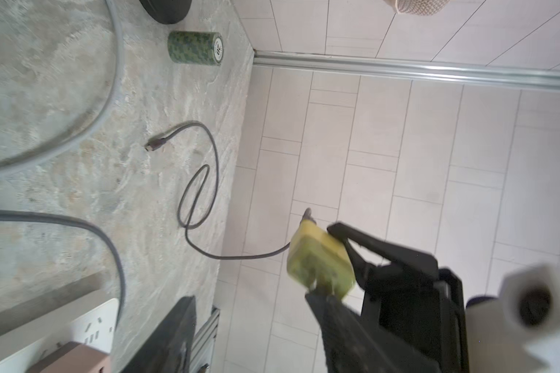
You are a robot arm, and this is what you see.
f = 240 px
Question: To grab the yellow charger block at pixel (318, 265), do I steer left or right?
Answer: I'm going with right.

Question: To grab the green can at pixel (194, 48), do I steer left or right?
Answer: I'm going with left.

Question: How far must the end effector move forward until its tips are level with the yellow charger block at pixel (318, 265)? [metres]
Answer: Around 0.069m to go.

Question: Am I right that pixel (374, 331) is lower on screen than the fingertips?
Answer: Yes.

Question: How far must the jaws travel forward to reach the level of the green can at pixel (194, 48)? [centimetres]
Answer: Approx. 28.5cm.

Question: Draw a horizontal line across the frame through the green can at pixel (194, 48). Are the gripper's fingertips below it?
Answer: Yes.

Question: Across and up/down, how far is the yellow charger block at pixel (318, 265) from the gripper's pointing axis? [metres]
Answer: Move the gripper 0.045m to the right and 0.057m down.

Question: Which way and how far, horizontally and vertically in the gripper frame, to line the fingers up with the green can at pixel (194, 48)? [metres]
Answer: Aligning the claw with the green can at pixel (194, 48) in the gripper's own frame takes 0.083m to the left and 0.071m up.

